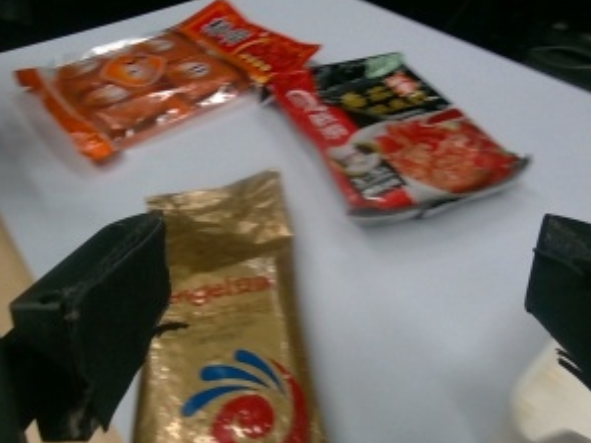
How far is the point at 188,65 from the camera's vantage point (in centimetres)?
42.9

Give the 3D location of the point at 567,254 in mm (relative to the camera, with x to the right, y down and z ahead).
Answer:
(48, 6, 77)

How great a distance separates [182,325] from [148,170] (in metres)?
0.167

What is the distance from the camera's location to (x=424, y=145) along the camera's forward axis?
1.010 feet

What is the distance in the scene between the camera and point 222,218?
0.935ft

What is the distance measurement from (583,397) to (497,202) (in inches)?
5.84

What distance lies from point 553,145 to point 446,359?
24.1 centimetres

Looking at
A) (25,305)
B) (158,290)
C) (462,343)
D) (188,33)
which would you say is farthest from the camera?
(188,33)

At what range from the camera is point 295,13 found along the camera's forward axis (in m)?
0.569

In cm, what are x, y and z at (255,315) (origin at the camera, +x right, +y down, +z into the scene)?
(-2.1, 4.9, 23.1)

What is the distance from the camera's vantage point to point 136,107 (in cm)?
38.0

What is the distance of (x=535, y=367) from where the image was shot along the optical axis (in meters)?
0.184

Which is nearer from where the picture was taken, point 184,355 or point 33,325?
point 33,325

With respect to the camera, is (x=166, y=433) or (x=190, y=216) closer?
(x=166, y=433)

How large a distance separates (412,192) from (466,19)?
1.509 m

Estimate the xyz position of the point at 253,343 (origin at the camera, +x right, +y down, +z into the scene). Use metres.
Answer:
(-0.021, 0.061, 0.221)

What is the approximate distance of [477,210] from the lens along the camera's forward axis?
1.051 feet

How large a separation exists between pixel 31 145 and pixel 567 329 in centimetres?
41.2

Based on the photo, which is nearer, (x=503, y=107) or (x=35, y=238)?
(x=35, y=238)

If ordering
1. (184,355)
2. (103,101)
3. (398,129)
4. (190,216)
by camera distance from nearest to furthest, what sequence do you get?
(184,355) < (190,216) < (398,129) < (103,101)

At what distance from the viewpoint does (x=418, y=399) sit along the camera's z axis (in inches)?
8.93

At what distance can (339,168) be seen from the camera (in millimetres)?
306

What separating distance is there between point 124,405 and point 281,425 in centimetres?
8.7
